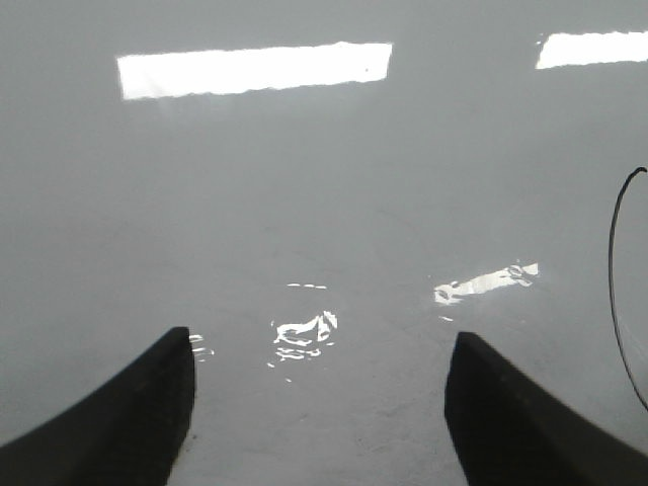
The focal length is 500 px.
The gap from the gripper tips to the short thin dark stroke is around 23 centimetres.
